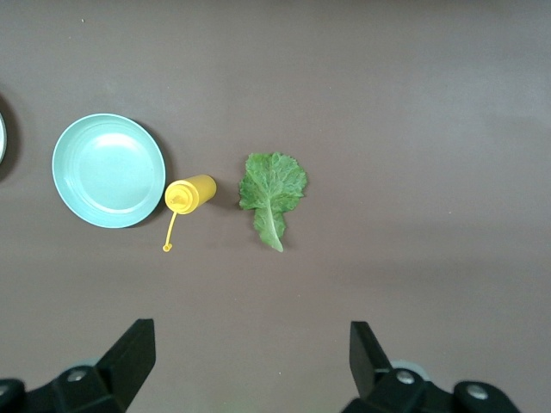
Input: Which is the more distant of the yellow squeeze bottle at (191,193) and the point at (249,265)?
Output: point at (249,265)
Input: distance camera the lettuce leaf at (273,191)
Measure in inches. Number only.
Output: 22.7
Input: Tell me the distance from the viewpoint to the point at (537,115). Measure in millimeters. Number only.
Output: 565
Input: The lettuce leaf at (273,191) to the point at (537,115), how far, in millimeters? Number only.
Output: 471
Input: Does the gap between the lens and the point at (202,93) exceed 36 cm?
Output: Yep.
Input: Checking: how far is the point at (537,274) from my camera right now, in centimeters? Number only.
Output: 61.6
